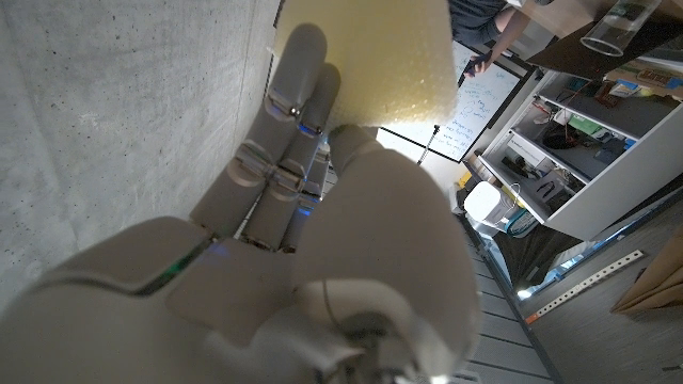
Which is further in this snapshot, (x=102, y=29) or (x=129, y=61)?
(x=129, y=61)

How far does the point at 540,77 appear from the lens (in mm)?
1996

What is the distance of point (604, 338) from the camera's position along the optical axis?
154.0 centimetres

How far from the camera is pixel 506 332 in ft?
6.298

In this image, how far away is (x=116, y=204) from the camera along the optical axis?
0.663 m

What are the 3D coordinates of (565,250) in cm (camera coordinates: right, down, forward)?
(181.5, 38.5, 188.1)

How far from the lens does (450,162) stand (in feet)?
8.449

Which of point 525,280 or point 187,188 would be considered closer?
point 187,188

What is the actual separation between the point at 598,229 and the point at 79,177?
2.686 meters

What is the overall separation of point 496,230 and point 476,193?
53.0 centimetres

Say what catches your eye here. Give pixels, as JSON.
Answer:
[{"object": "foam sponge", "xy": [367, 64]}]

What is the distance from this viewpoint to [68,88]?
17.16 inches

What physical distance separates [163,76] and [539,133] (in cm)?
279.0

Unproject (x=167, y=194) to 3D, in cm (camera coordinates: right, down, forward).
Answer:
(-67.7, -1.2, 94.2)

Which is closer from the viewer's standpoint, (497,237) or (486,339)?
(486,339)

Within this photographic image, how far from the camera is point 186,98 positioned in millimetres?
863

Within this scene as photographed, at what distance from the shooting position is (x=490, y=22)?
4.759 ft

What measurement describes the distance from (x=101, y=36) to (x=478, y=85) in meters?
2.308
